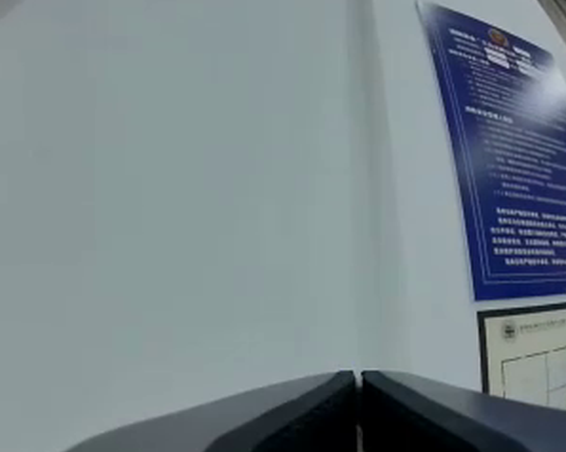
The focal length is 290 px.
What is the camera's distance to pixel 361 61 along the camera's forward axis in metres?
0.301

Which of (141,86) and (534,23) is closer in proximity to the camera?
(141,86)

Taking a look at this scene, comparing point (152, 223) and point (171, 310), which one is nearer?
point (171, 310)

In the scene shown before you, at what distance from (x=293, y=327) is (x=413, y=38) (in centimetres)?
38.1

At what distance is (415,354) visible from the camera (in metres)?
0.202

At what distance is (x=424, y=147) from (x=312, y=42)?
0.606 ft

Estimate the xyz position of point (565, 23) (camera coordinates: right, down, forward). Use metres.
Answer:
(1.542, -1.240, 0.949)

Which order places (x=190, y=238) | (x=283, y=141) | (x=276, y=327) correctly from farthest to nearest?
(x=283, y=141)
(x=190, y=238)
(x=276, y=327)

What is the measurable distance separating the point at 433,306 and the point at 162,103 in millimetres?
322

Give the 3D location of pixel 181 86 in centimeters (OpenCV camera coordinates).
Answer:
(-11.0, -14.4, 28.9)

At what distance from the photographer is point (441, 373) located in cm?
19.5

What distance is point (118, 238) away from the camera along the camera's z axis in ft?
0.783

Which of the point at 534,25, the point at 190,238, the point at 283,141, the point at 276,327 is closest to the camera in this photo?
the point at 276,327

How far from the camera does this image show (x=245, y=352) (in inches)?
8.21

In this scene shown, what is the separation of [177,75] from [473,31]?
430 mm

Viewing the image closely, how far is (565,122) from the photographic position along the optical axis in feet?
0.945

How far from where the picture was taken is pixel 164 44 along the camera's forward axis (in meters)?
0.312

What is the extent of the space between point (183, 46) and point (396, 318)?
0.366m

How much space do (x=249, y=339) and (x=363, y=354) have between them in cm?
8.8

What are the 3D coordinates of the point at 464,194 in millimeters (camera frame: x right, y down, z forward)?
(176, -33, 244)

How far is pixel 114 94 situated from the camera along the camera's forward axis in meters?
0.289

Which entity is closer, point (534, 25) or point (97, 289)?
point (97, 289)

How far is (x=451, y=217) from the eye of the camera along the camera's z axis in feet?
0.779
